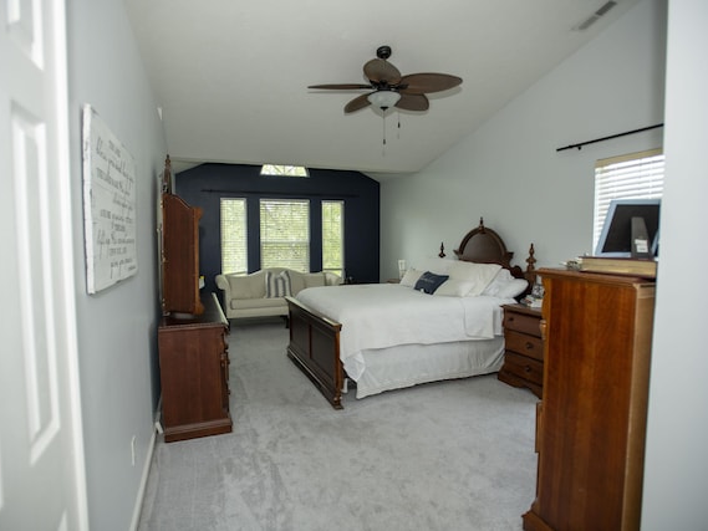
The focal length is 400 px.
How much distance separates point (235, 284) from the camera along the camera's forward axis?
241 inches

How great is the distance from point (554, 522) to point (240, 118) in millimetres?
4321

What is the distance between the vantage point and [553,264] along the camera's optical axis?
4.02m

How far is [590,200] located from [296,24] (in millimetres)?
2893

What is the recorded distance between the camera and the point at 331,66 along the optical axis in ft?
11.8

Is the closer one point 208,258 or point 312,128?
point 312,128

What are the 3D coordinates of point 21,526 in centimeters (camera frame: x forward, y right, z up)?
(61, -52, -41)

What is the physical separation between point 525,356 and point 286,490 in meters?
2.39

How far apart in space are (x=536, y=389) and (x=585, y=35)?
306 centimetres

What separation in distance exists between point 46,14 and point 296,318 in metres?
3.66

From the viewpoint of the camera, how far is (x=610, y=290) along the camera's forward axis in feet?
4.82

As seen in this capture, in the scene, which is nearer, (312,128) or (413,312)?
(413,312)

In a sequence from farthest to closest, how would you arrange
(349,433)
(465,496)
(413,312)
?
(413,312), (349,433), (465,496)

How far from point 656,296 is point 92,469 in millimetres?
1847

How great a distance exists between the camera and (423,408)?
320cm

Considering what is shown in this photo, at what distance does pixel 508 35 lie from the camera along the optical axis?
3423 mm

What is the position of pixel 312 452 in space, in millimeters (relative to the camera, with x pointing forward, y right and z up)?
(2527, -263, -1182)

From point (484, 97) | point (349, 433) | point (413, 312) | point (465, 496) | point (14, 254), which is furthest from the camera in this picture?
point (484, 97)

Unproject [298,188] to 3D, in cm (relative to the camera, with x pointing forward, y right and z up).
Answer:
(707, -100, 137)

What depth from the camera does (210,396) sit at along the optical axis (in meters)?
2.73

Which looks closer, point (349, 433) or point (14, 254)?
point (14, 254)

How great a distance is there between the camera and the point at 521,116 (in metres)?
4.36

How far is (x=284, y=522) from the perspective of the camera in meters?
1.89
